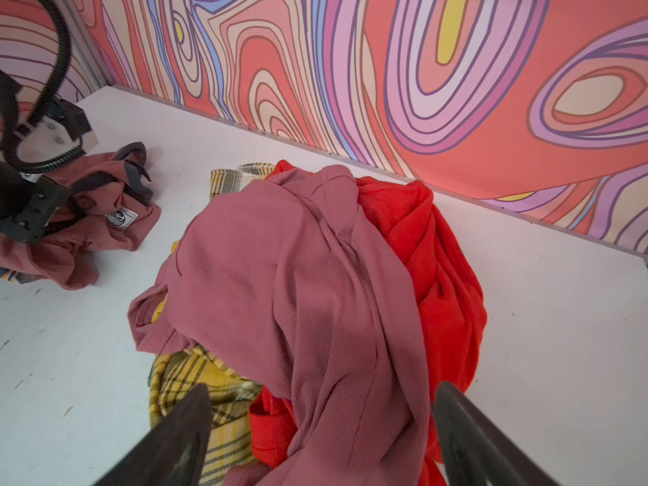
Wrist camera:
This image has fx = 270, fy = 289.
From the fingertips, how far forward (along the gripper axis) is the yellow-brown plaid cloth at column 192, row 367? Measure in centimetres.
11.1 cm
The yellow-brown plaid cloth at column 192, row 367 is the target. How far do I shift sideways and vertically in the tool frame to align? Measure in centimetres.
11.2 cm left / 11.8 cm down
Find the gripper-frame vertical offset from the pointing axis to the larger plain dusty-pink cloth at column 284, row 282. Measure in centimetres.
2.8 cm down
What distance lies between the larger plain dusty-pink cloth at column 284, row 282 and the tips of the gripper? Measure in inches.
4.3 in
